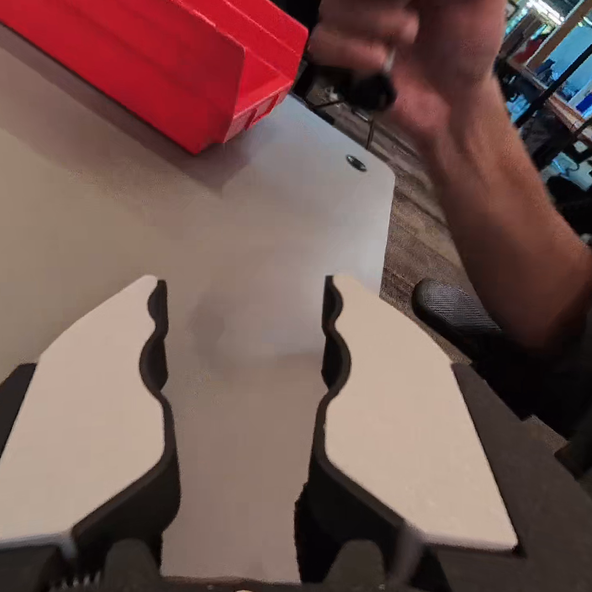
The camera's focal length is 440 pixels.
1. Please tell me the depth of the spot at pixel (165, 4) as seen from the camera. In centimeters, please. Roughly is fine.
32 cm
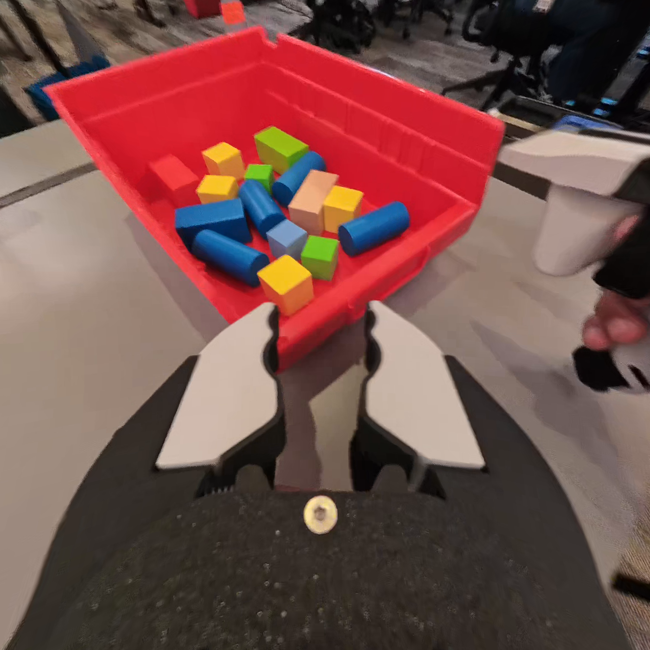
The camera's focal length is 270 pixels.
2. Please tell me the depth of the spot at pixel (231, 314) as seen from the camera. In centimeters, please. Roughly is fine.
13 cm
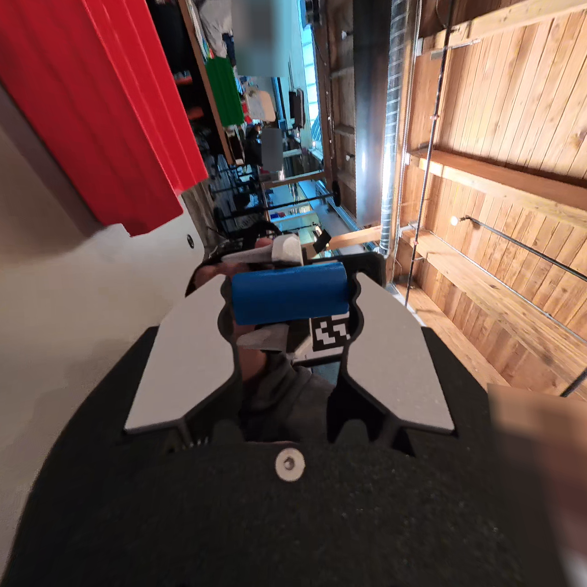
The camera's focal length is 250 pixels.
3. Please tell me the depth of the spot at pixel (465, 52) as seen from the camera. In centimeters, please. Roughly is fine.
279 cm
